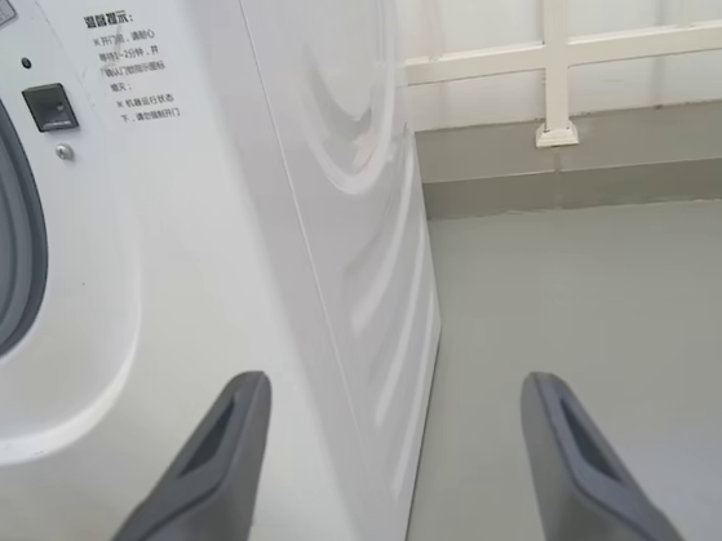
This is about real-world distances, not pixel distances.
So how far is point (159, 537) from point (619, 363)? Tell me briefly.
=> Roughly 71.7 centimetres in a straight line.
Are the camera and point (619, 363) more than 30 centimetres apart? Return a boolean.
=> True
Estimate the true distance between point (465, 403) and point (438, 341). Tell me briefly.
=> 9.7 centimetres
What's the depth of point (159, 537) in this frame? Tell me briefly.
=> 6.9 centimetres.
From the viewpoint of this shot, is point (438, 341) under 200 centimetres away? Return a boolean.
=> True
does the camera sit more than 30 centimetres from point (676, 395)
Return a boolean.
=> True
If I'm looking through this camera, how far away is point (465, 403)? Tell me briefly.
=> Roughly 70.4 centimetres from the viewpoint.
